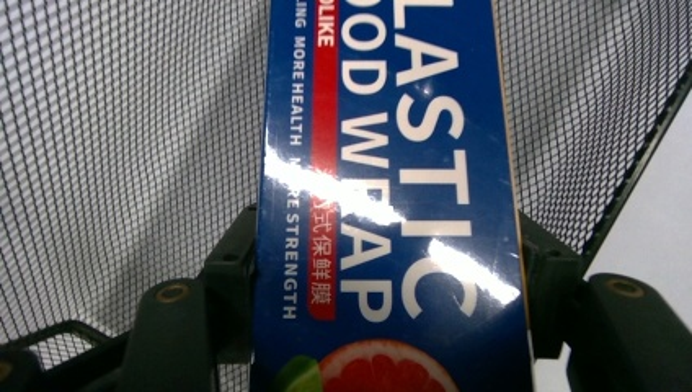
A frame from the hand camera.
Tell me the distance between the camera and the surface at (534, 285). In cm, please.
6.8 cm
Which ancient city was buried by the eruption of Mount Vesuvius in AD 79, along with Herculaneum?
Pompeii
Of the surface at (90, 64) and the surface at (638, 33), which has the smaller depth?
the surface at (638, 33)
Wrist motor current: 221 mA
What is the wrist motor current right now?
The wrist motor current is 221 mA.
does the plastic-wrap box at (387, 203) exceed 10 cm in distance from the camera
Reply YES or NO.
NO
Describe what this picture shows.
A black gripper holds a shiny blue box of plastic food wrap with white lettering and a picture of a cut citrus fruit, in front of black mesh.
please estimate depth for the surface at (467, 263)
In cm, please.
6.1 cm
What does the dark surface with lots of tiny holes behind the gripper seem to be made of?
It seems to be made of a thin, black mesh.
